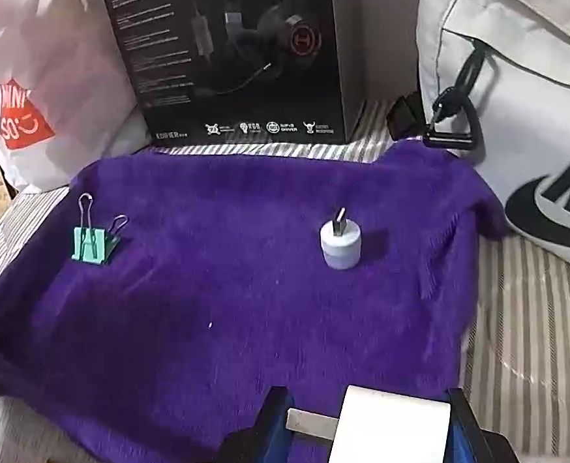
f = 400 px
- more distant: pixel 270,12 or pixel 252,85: pixel 252,85
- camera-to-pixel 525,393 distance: 16 centimeters
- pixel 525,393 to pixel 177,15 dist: 37 centimeters
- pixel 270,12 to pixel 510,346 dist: 28 centimeters
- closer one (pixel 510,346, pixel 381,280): pixel 510,346
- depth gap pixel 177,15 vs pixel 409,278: 8 centimeters
